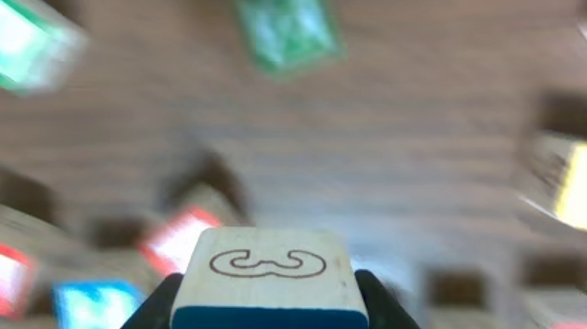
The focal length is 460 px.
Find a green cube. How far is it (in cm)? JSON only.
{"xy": [289, 30], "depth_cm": 16.5}
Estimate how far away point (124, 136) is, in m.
0.202
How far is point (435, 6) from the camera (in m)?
0.192
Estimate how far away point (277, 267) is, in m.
0.083
